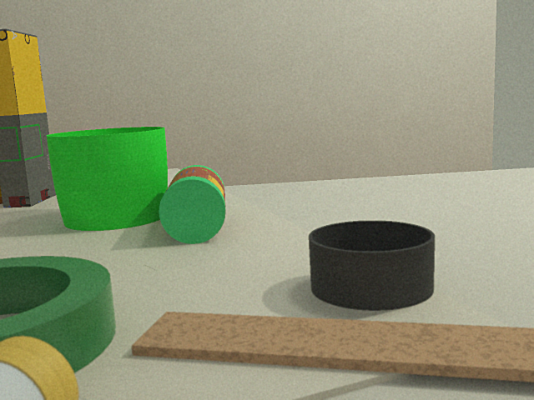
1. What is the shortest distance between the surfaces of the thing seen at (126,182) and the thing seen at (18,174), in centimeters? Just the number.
8.3
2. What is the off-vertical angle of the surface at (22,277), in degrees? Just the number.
0
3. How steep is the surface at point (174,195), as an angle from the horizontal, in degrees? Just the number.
90
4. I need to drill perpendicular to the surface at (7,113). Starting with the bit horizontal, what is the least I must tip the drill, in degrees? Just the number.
0
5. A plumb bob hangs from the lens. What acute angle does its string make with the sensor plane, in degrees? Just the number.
11
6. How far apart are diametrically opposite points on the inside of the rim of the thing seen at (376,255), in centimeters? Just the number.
5.9
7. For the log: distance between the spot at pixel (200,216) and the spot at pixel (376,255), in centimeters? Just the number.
16.3
